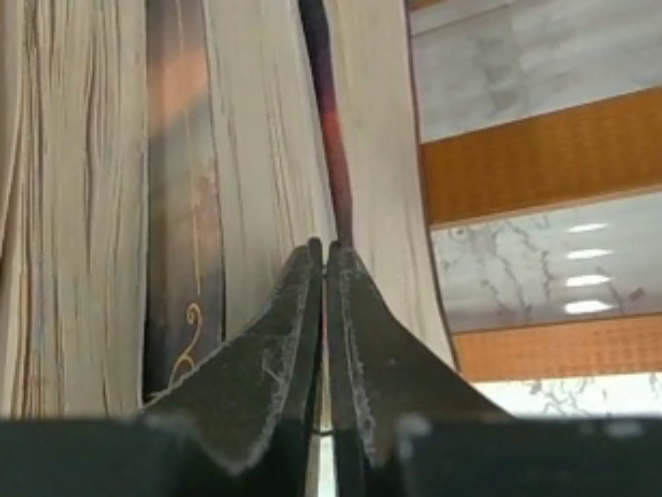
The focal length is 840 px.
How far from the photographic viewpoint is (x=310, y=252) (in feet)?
0.471

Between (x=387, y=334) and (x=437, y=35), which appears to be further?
(x=437, y=35)

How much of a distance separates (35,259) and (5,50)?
3.8 cm

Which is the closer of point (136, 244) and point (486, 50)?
point (136, 244)

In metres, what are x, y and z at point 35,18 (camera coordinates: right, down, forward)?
(-0.054, -0.042, 0.150)

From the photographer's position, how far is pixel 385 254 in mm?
180

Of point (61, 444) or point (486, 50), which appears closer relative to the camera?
point (61, 444)

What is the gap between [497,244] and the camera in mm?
356

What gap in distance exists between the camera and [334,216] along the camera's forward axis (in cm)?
16.4

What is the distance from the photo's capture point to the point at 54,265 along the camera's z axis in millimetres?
146

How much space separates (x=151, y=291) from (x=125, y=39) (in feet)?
0.157

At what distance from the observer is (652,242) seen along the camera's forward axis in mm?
318

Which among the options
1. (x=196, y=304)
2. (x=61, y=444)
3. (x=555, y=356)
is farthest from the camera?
(x=555, y=356)

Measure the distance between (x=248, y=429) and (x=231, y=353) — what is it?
2.3 cm

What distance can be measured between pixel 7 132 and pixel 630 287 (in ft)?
0.813

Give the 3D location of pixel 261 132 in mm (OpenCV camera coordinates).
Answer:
(-13, -22, 154)

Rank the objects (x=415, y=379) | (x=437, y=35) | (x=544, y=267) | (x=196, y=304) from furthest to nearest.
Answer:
1. (x=437, y=35)
2. (x=544, y=267)
3. (x=196, y=304)
4. (x=415, y=379)

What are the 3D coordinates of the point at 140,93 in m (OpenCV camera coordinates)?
(-0.036, -0.029, 0.156)

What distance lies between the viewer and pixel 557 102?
0.341 m

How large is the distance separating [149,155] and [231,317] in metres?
0.036

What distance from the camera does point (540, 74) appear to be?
13.62 inches

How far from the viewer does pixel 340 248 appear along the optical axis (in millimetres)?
144

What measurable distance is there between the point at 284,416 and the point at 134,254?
7.9 centimetres
